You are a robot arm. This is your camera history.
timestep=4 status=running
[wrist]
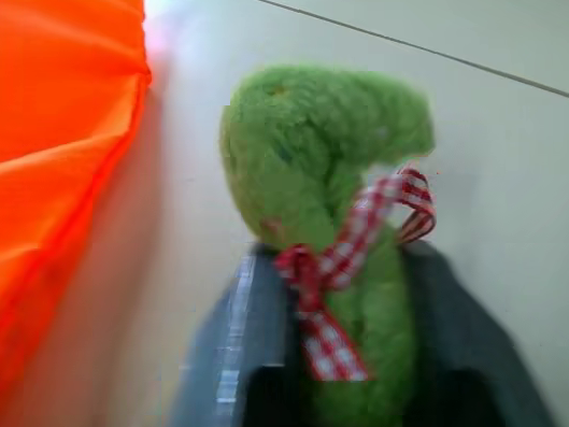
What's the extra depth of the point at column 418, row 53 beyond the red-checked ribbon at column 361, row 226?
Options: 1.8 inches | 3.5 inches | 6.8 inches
3.5 inches
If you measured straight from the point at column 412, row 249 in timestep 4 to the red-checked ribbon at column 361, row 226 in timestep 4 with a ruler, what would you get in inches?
0.5 inches
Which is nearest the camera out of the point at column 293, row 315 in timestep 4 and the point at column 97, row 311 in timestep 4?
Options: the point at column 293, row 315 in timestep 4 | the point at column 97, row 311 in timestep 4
the point at column 293, row 315 in timestep 4
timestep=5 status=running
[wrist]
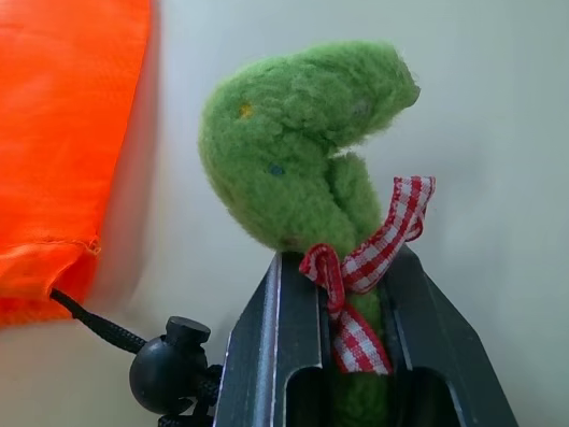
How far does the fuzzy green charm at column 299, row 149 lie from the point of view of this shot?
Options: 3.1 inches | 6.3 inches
3.1 inches
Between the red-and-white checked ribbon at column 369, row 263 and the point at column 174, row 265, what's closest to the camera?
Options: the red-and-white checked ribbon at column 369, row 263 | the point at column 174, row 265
the red-and-white checked ribbon at column 369, row 263
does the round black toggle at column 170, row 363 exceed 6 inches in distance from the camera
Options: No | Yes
No
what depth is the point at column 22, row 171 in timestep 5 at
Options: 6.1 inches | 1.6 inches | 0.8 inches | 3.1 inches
6.1 inches
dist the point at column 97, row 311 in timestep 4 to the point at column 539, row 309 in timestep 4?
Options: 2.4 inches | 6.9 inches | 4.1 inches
4.1 inches
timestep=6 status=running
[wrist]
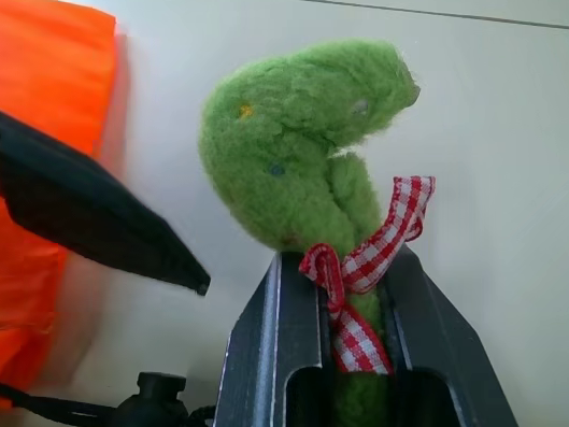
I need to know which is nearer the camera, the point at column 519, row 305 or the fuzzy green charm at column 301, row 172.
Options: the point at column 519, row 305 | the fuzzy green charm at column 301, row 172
the fuzzy green charm at column 301, row 172
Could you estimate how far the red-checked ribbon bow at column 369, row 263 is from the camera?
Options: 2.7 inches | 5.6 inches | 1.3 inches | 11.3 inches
2.7 inches
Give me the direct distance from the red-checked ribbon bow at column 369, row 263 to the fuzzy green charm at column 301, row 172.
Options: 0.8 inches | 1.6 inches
0.8 inches
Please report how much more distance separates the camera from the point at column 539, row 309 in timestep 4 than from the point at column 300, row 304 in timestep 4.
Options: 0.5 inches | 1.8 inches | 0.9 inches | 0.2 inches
0.9 inches
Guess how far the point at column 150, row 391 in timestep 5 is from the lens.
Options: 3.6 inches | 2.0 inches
3.6 inches
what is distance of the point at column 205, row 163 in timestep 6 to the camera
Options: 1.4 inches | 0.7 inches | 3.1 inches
3.1 inches
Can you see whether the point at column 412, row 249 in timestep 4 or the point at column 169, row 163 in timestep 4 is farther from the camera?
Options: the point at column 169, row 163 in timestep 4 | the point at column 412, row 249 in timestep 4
the point at column 169, row 163 in timestep 4
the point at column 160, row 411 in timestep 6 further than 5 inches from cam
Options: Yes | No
No
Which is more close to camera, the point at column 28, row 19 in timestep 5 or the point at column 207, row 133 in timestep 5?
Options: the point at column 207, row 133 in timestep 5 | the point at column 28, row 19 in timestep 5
the point at column 207, row 133 in timestep 5
